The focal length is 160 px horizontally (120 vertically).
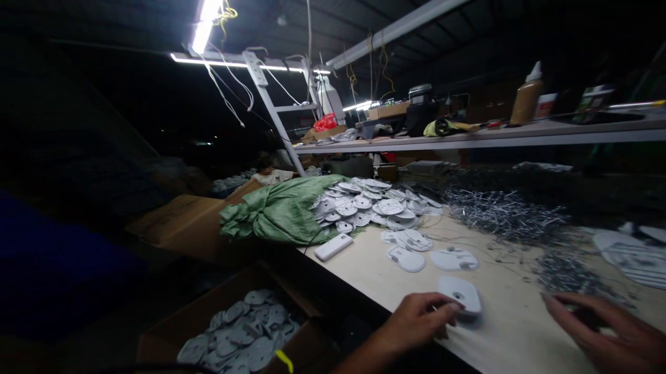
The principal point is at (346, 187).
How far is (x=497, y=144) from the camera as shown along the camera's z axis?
17.42 inches

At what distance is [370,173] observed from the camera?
1310 mm

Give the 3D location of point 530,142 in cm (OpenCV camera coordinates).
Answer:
(47.3, -15.3, 42.5)

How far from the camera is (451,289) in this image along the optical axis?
0.391 meters

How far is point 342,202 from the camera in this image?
78.7 centimetres

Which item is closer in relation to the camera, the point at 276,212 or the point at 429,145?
the point at 429,145

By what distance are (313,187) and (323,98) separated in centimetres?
81.1

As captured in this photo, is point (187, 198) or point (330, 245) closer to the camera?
point (330, 245)

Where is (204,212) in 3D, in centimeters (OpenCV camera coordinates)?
(-76.3, 17.9, 88.7)

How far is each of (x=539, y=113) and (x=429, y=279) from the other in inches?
27.65

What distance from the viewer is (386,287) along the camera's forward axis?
1.467 feet

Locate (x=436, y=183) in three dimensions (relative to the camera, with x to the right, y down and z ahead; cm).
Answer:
(56.0, -3.1, 102.9)

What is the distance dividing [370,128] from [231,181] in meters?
3.479

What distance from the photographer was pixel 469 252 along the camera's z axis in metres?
0.514

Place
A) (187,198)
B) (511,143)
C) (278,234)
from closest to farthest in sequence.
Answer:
(511,143) < (278,234) < (187,198)

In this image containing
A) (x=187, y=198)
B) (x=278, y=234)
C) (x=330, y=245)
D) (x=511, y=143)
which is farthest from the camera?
(x=187, y=198)

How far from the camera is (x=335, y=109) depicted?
3.771 ft

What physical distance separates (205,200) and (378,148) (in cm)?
111.0

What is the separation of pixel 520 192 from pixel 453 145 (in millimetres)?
333

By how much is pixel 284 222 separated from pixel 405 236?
49.4 centimetres

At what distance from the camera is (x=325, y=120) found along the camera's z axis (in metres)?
0.924

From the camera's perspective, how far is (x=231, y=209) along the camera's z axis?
0.755 metres

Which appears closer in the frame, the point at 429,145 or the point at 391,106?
the point at 429,145
